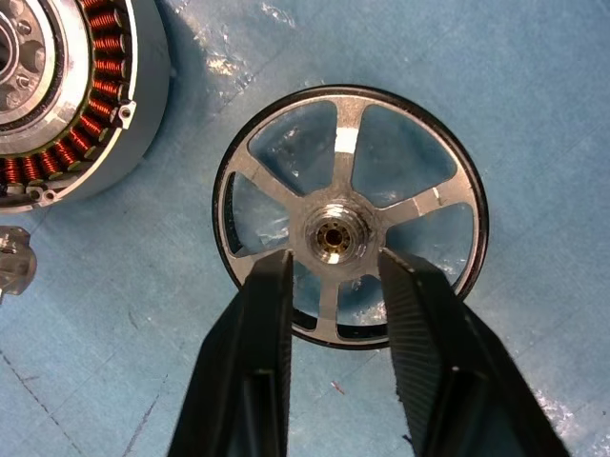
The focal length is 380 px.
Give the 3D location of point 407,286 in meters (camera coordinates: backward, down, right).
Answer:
(-0.081, 0.012, 0.022)

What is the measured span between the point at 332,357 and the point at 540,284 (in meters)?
0.08

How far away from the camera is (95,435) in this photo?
0.16 m

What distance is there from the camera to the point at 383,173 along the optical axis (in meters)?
0.13

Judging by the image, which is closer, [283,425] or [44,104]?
[283,425]

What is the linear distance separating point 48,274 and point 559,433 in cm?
20.9

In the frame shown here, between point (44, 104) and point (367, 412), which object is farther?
point (367, 412)

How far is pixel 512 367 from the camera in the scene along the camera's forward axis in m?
0.06

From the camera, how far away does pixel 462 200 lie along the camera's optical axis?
3.98 inches

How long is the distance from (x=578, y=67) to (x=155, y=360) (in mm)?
185

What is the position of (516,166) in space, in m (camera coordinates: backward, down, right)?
(-0.129, -0.023, 0.073)

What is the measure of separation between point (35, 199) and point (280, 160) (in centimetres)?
7.6

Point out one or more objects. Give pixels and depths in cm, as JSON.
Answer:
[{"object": "spoked rotor", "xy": [351, 216], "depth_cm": 10.6}]

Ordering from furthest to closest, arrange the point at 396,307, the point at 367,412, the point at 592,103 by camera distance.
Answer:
1. the point at 367,412
2. the point at 592,103
3. the point at 396,307

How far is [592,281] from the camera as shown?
137 mm

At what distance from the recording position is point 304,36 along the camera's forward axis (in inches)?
4.80

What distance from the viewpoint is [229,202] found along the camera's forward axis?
0.420ft

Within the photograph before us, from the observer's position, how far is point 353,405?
14.6cm
